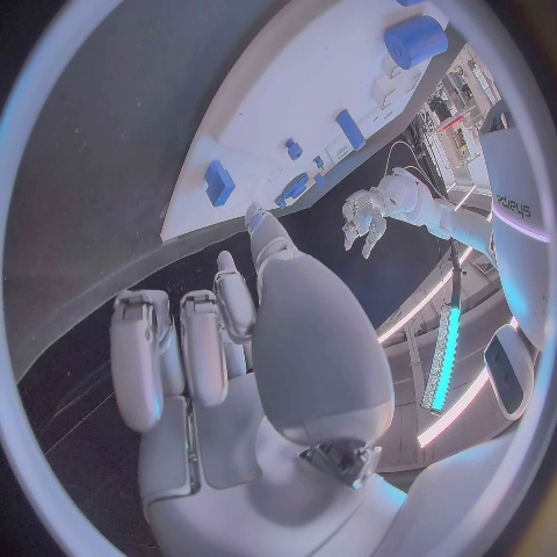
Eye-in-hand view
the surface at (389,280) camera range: 115.0 centimetres
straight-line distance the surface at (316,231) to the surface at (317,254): 14.4 centimetres
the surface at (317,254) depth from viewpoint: 117.4 centimetres
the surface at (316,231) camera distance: 113.0 centimetres
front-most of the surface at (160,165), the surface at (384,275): the surface at (160,165)
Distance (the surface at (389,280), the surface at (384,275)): 6.7 centimetres
